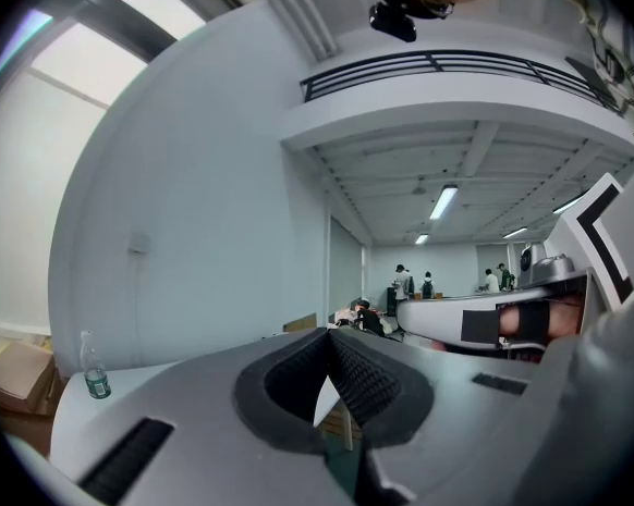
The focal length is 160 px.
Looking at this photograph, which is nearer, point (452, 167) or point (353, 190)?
point (452, 167)

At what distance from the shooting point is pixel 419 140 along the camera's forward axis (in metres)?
1.372

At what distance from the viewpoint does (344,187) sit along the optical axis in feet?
8.419

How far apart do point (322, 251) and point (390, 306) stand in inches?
170.26

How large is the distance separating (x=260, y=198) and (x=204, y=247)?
1.843 feet

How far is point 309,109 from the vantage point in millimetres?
1206

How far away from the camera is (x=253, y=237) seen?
3.567 ft

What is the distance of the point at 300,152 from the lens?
5.026 ft

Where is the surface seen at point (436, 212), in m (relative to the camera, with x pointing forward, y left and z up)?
(2.391, -2.051, 0.693)

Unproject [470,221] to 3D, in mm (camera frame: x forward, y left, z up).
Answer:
(3294, -4021, 820)

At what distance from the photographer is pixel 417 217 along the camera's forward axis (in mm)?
3438

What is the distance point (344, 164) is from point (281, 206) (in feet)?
3.889

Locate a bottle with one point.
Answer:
(92,371)

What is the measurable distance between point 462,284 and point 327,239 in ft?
19.227

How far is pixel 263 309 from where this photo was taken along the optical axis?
114.9 centimetres

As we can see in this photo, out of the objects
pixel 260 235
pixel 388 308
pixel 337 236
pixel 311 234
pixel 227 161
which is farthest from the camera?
pixel 388 308

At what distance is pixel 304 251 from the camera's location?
173.1 cm

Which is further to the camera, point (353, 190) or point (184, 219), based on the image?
point (353, 190)
